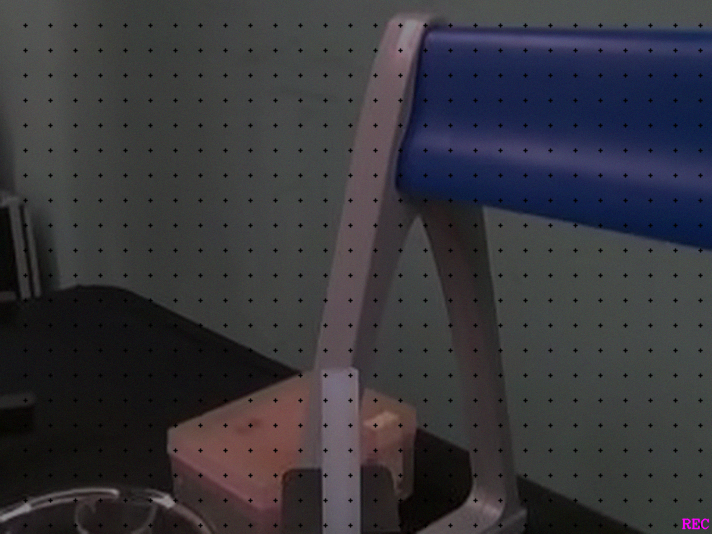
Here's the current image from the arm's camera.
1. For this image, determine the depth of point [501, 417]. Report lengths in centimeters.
45.3 cm
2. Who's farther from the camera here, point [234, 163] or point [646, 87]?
point [234, 163]
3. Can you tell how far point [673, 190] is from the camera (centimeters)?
28.4 cm
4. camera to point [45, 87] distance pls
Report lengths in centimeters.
156.1 cm
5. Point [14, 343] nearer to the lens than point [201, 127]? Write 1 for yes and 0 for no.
1
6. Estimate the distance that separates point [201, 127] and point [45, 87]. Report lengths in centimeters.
52.7 cm
